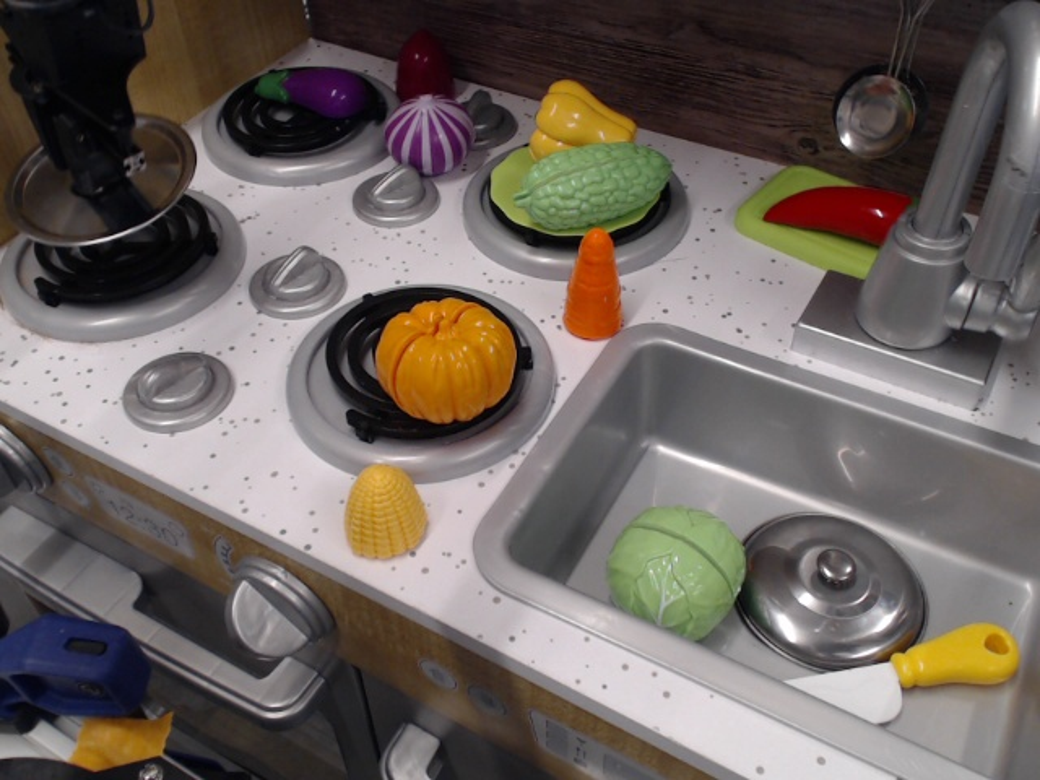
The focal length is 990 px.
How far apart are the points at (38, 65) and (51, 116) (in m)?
0.042
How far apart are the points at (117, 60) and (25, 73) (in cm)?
4.8
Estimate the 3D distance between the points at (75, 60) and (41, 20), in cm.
2.6
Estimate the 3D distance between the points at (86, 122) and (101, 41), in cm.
3.6
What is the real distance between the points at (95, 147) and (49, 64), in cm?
4.2
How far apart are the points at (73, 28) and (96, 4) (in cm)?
1.4
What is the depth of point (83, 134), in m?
0.450
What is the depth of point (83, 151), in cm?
45.6
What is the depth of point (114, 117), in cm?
43.3
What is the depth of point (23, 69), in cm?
46.4
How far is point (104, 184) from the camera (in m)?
0.490
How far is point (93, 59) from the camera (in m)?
0.443
